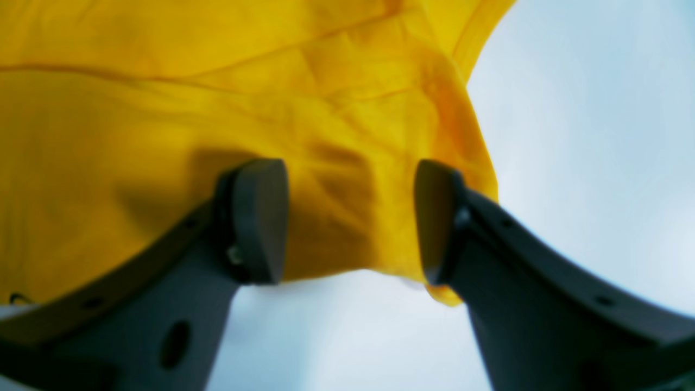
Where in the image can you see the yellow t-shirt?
(162, 108)

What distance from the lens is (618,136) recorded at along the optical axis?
0.784 feet

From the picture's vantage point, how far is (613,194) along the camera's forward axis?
24.1cm

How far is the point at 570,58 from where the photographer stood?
22.3 centimetres

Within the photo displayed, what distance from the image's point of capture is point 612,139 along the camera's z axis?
23.8cm

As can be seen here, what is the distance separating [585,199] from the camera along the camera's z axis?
0.234 m

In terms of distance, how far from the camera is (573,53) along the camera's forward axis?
22.3 centimetres

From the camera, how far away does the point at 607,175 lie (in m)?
0.238
